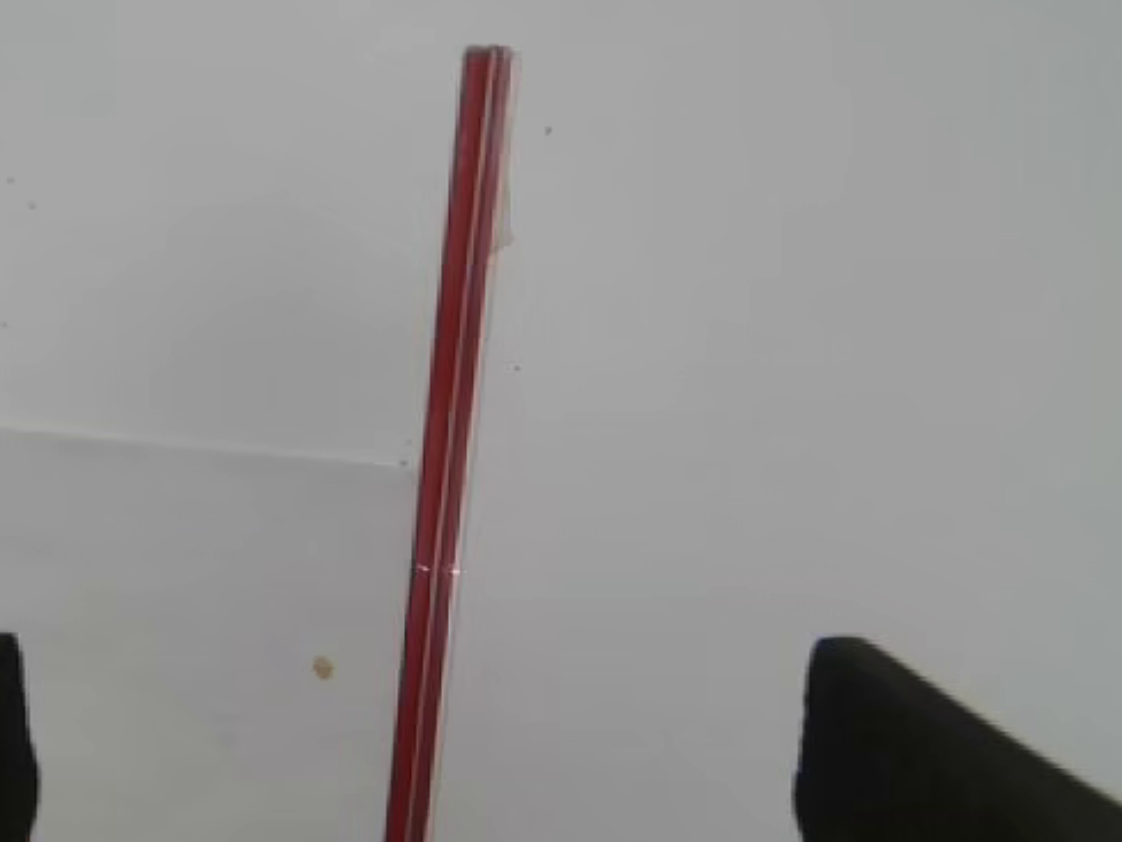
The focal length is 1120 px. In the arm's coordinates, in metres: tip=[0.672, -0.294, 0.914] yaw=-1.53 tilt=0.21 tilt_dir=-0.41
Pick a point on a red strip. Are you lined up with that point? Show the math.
Red strip: pixel (486, 67)
Where the gripper would land: (356, 437)
Gap right in the picture ~ 0.028 m
Gap up in the picture ~ 0.082 m
Picture right, in the arm's axes = (cos(yaw), sin(yaw)) = (cos(-1.53), sin(-1.53)) = (0.041, -0.999)
Picture up, in the arm's axes = (-sin(yaw), cos(yaw)) = (0.999, 0.041)
Move = gap right * picture right + gap up * picture up = 0.028 * (0.041, -0.999) + 0.082 * (0.999, 0.041) = (0.083, -0.025) m
Target = tip + move = (0.672, -0.294) + (0.083, -0.025) = (0.755, -0.319) m
Length of the move = sqrt(0.083**2 + (-0.025)**2) = 0.087 m
Lined up (within 0.02 m)? 0.087 >= 0.02, so no
